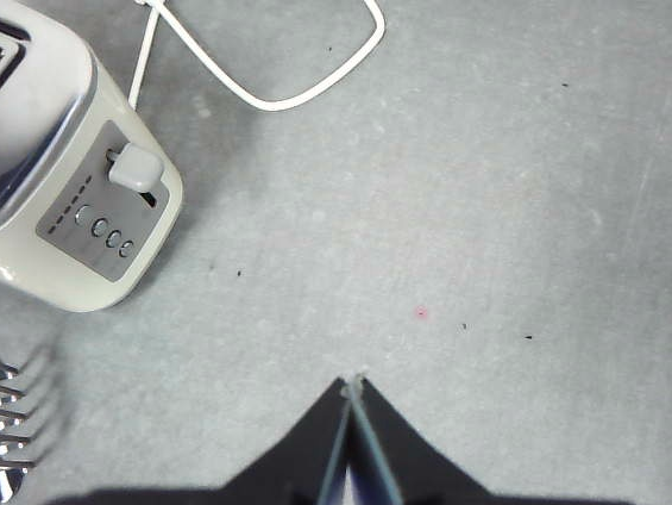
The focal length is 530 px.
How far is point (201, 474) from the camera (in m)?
0.410
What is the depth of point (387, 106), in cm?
49.7
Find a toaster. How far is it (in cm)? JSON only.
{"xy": [77, 187], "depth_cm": 31.9}
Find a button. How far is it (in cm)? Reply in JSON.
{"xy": [114, 237], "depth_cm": 37.3}
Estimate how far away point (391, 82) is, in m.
0.504
